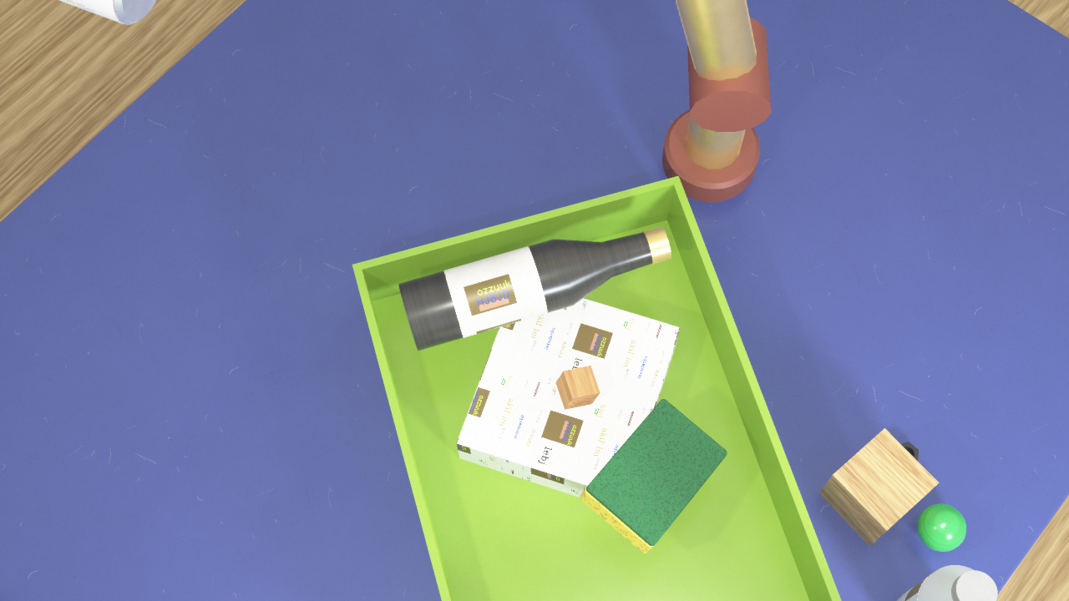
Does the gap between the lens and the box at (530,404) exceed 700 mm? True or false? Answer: True.
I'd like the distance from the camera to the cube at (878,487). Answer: Approx. 1078 mm.
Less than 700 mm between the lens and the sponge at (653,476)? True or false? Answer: False.
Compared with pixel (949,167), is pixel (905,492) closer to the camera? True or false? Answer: True.
